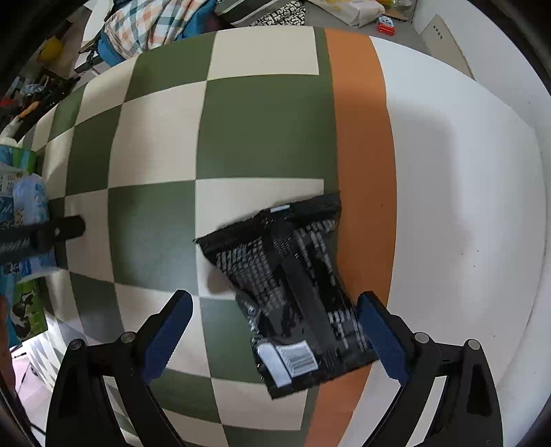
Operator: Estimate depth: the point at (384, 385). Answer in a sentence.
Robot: The camera is 0.135 m from the point at (384, 385).
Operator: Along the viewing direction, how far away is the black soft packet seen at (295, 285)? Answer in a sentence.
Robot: That's 0.113 m.
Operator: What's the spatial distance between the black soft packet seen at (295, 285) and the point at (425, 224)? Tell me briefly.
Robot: About 0.100 m.
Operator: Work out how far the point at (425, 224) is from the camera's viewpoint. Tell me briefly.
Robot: Roughly 0.121 m from the viewpoint.
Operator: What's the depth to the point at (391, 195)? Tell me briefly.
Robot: Somewhere near 0.120 m.
